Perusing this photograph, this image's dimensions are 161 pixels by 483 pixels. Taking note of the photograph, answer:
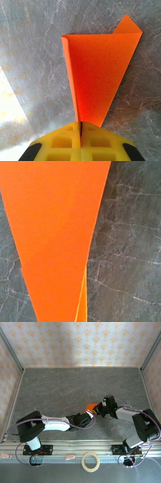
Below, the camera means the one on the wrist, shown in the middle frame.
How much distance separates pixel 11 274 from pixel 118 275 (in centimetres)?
6.3

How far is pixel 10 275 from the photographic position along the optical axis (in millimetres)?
137

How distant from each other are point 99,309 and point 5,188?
0.09 metres

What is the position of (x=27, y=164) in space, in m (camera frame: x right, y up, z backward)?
(-0.030, 0.044, -0.134)

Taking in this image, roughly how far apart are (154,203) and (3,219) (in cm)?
9.0

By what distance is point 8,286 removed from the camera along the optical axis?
5.34 inches

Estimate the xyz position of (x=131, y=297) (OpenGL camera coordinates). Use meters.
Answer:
(0.025, -0.028, -0.114)

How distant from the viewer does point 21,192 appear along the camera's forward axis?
13.3 cm

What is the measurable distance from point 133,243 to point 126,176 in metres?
0.04

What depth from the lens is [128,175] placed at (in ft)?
0.42

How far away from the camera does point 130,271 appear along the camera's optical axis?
117 mm

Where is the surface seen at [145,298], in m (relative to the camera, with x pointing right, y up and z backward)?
(0.031, -0.027, -0.112)

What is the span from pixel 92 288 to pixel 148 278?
28 mm

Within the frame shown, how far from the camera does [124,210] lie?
0.12 metres

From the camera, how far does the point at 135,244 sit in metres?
0.12

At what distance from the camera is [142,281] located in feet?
0.38

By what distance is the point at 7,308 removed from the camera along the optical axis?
0.435ft
